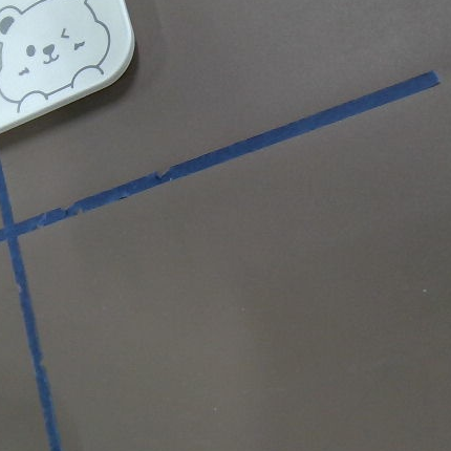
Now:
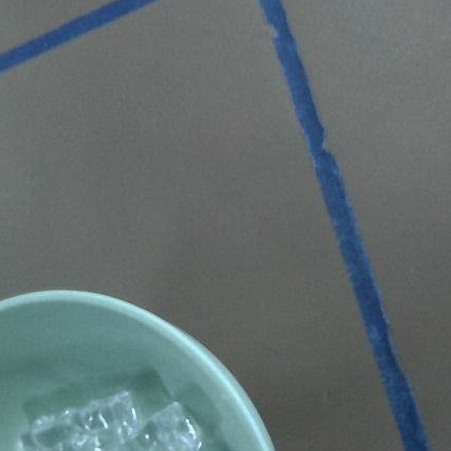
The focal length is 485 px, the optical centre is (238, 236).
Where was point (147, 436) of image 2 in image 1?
out of view
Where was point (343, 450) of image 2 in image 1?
out of view
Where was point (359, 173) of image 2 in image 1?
[57, 382]
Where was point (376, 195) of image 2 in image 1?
[64, 396]
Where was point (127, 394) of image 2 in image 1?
out of view
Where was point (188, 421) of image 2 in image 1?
out of view
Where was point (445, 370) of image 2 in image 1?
out of view
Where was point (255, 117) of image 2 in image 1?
[7, 339]
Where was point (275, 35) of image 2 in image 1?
[20, 289]
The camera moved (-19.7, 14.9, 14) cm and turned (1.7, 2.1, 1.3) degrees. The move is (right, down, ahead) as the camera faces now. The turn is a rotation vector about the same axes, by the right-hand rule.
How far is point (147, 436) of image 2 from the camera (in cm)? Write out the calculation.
In image 1: out of view, so can't triangulate
Depth by eye ≈ 19.9 cm
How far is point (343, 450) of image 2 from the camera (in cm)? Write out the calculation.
In image 1: out of view, so can't triangulate
Depth by eye ≈ 20.2 cm
